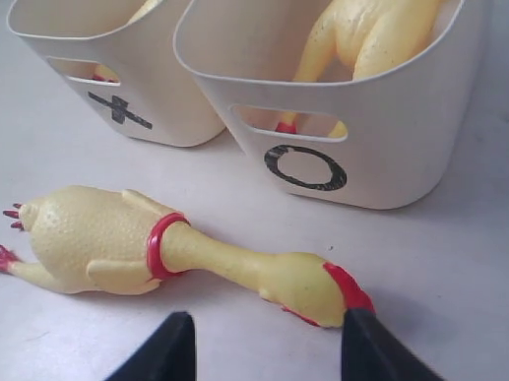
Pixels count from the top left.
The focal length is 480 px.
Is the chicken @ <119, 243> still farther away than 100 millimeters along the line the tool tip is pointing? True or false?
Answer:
True.
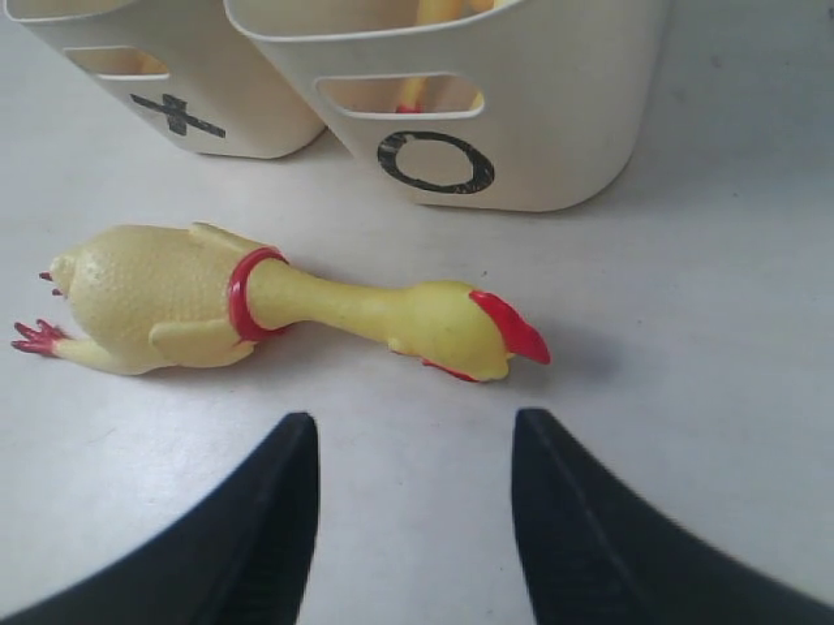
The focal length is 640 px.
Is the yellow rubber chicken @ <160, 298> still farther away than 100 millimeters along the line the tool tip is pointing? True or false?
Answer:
True.
